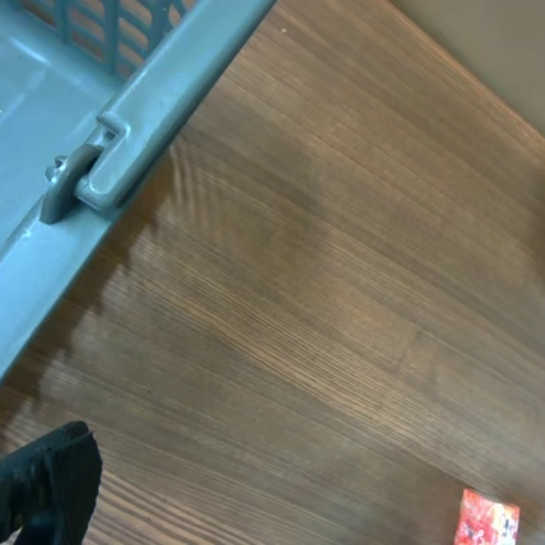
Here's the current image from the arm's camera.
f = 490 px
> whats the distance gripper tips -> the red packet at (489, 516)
Around 0.442m.
